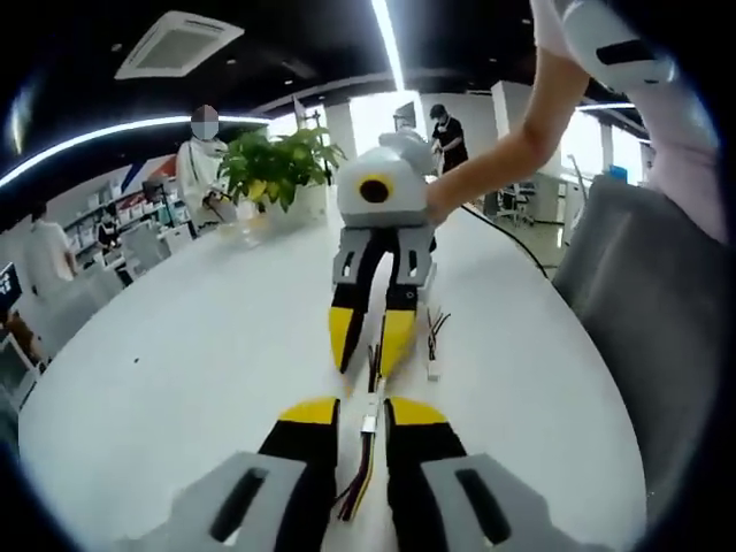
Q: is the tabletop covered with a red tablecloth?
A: no, the tabletop is plain white.
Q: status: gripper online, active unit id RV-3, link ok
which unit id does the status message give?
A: RV-3
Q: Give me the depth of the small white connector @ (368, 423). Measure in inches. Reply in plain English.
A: It's roughly 5.8 inches from the lens.
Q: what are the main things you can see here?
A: grippers, wires with connectors, a white table, a plant, a grey chair and people
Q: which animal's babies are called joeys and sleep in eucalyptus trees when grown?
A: the koala
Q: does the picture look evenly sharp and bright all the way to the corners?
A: no, it's a fisheye-style view with dark corners and a fairly soft, slightly blurry look.
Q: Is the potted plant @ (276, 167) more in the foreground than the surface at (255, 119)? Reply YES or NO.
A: YES
